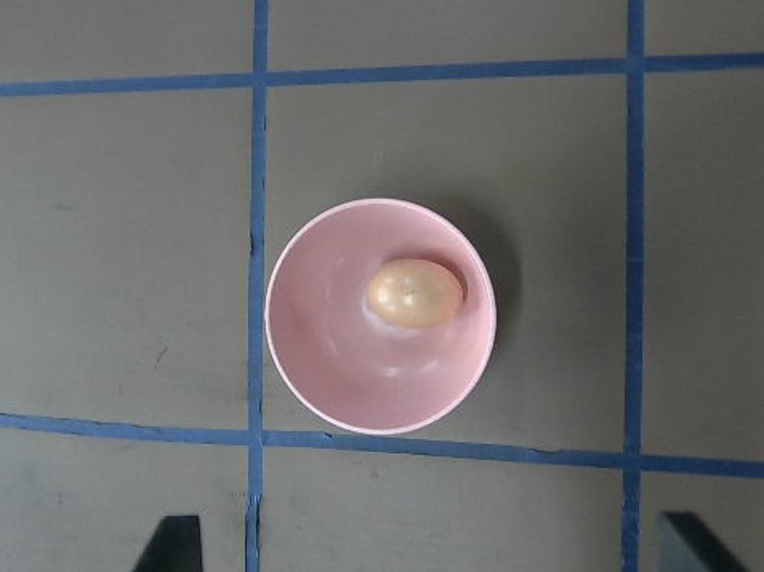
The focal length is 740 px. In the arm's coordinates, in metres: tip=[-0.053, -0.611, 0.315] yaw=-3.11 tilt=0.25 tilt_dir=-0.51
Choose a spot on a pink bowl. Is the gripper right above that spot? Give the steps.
Pink bowl: pixel (370, 375)
Where the gripper would land: (491, 364)
Error right in the picture: about -0.074 m
Error up in the picture: about -0.007 m
Picture right, in the arm's axes = (cos(yaw), sin(yaw)) = (cos(-3.11), sin(-3.11)) = (-1.000, -0.032)
Picture up, in the arm's axes = (-sin(yaw), cos(yaw)) = (0.032, -1.000)
Move = error right * picture right + error up * picture up = -0.074 * (-1.000, -0.032) + (-0.007) * (0.032, -1.000) = (0.074, 0.009) m
Goal = tip + move = (-0.053, -0.611) + (0.074, 0.009) = (0.021, -0.602) m
Length of the move = sqrt(0.074^2 + 0.009^2) = 0.075 m
Lined up (within 0.02 m)? 0.075 >= 0.02, so no
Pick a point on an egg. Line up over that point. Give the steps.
Egg: pixel (414, 294)
Where the gripper would land: (491, 364)
Error right in the picture: about -0.042 m
Error up in the picture: about 0.045 m
Picture right, in the arm's axes = (cos(yaw), sin(yaw)) = (cos(-3.11), sin(-3.11)) = (-1.000, -0.032)
Picture up, in the arm's axes = (-sin(yaw), cos(yaw)) = (0.032, -1.000)
Move = error right * picture right + error up * picture up = -0.042 * (-1.000, -0.032) + 0.045 * (0.032, -1.000) = (0.043, -0.044) m
Goal = tip + move = (-0.053, -0.611) + (0.043, -0.044) = (-0.010, -0.655) m
Length of the move = sqrt(0.043^2 + (-0.044)^2) = 0.062 m
Lined up to begin with (within 0.02 m)? 0.062 >= 0.02, so no
